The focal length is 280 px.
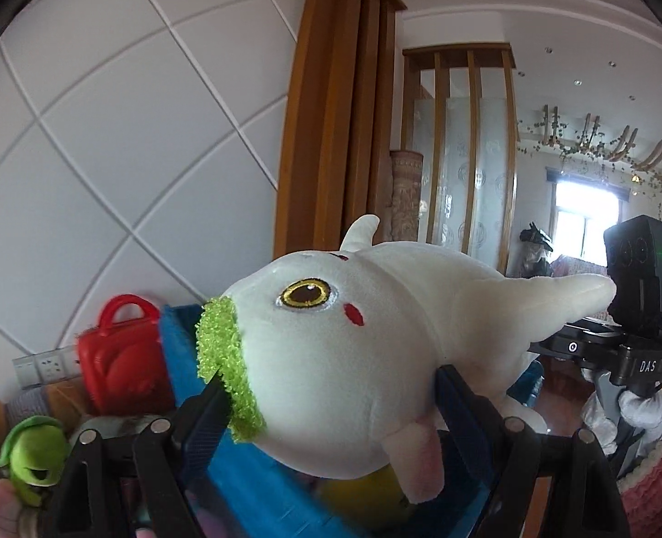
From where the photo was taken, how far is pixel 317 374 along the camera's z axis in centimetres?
9.1

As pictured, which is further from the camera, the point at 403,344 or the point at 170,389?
the point at 170,389

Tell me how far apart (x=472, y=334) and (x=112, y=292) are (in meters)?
0.74

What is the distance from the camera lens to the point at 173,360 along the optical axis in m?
0.36

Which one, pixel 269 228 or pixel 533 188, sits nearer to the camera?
pixel 269 228

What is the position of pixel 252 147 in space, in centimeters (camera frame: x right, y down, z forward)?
(-24.2, -37.6, 78.6)

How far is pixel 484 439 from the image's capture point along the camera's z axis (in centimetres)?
6.2

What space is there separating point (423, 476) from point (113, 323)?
2.182ft

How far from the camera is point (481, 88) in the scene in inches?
46.95

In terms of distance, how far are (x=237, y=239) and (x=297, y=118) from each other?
1.350 feet

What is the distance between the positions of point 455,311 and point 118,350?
0.62 metres

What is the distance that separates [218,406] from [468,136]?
1656 millimetres

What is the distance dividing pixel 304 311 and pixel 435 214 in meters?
1.49

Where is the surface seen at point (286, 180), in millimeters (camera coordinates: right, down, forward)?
(-132, -266, 801)

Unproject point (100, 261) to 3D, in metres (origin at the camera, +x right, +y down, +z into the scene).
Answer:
(-0.555, -0.031, 0.509)

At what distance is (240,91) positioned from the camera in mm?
699

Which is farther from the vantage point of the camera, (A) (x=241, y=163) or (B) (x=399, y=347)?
(A) (x=241, y=163)

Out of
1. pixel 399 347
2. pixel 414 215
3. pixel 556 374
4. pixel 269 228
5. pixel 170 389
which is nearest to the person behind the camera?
pixel 399 347

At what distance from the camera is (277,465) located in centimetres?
16.7

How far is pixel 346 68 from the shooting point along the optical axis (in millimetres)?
797

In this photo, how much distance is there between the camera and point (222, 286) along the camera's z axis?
803 mm

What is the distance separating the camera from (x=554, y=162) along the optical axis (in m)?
2.71

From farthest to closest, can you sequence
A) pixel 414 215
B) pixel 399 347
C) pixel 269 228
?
pixel 414 215 > pixel 269 228 > pixel 399 347
